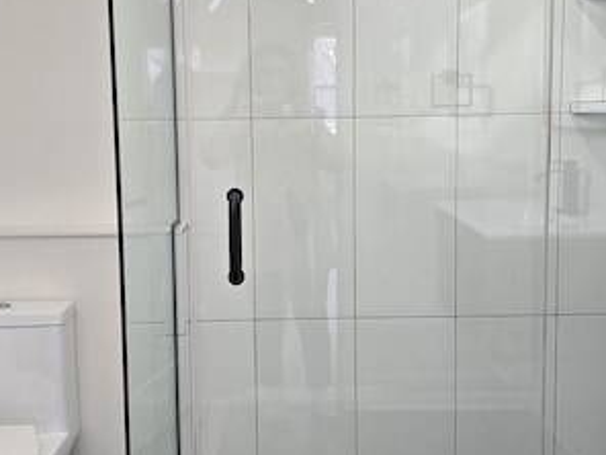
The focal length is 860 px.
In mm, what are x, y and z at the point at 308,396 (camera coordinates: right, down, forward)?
(12, 414, 2119)

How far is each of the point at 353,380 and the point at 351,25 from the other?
0.86m

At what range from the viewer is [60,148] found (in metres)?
2.66

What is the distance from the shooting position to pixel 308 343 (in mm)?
2113

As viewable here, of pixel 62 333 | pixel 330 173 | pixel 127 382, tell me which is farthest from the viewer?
pixel 62 333

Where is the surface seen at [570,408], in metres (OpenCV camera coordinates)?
(0.65, 0.44, 2.09)

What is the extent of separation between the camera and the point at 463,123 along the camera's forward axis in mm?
1983

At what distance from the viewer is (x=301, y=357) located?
2.11 m

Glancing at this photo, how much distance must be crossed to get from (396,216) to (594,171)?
1.54ft

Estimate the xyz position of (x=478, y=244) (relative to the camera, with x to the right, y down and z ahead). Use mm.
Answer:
(420, 41, 2065)

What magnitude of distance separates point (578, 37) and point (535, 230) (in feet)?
1.49

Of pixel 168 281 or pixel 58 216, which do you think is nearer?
pixel 168 281

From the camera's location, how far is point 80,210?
269 centimetres

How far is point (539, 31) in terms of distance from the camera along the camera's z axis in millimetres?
1944

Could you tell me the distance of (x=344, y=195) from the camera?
2041 millimetres

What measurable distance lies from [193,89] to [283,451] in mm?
915

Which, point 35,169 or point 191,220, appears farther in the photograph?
point 35,169

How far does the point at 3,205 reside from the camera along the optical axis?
2.68m

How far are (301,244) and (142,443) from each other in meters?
0.58

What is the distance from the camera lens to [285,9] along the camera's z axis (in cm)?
195

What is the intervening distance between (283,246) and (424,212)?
1.15 ft

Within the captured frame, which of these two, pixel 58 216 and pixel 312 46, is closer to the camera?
pixel 312 46

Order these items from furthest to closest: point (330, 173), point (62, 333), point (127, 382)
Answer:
1. point (62, 333)
2. point (330, 173)
3. point (127, 382)
